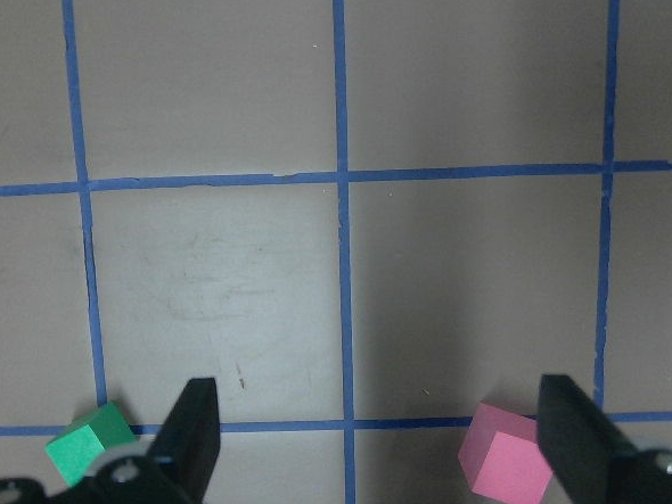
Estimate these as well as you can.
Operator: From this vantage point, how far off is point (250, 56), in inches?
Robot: Approximately 18.5 inches.
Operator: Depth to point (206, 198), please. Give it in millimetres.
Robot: Approximately 486 millimetres.
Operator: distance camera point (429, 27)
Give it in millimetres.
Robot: Approximately 464 millimetres.
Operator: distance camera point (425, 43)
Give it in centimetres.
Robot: Approximately 46.6 centimetres.
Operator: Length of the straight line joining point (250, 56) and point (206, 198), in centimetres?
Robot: Approximately 13.1 centimetres.
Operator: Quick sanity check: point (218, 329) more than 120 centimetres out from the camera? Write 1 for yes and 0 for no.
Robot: 0
